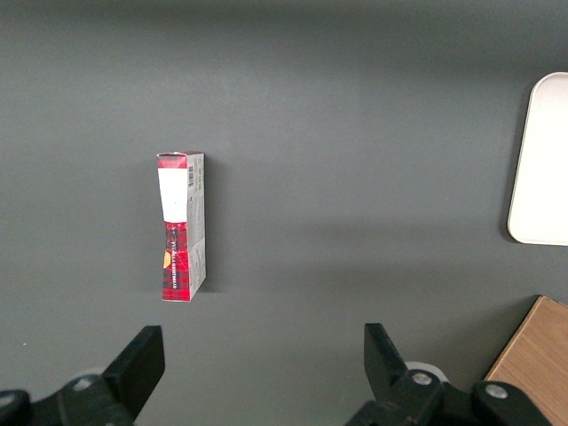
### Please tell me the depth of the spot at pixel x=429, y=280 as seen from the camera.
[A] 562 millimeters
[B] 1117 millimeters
[A] 562 millimeters

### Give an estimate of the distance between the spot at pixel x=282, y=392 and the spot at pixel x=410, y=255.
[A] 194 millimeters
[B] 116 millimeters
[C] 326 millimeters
[C] 326 millimeters

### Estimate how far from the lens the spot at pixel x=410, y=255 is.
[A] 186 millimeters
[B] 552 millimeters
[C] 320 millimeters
[B] 552 millimeters

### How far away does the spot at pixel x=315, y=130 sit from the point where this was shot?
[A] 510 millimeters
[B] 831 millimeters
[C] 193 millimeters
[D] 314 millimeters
[A] 510 millimeters

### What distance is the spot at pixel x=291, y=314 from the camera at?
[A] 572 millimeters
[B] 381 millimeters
[A] 572 millimeters

